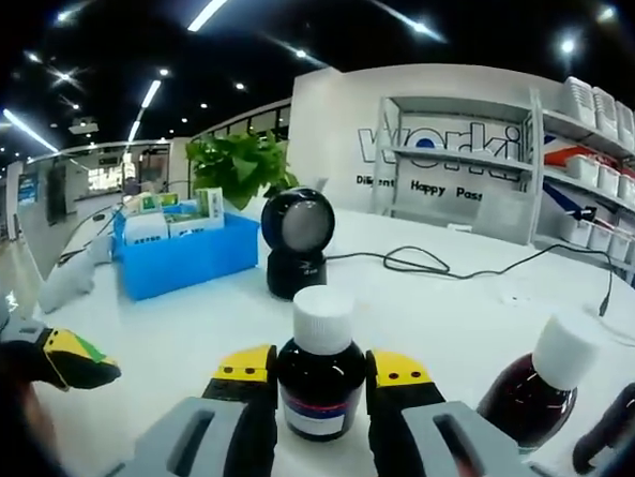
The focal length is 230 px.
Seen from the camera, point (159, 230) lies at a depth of 28.6 cm.
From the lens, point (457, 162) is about 198.2 cm away.
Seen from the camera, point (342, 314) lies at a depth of 8.7 cm.
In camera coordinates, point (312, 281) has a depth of 28.0 cm.
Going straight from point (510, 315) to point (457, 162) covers 233.3 cm.
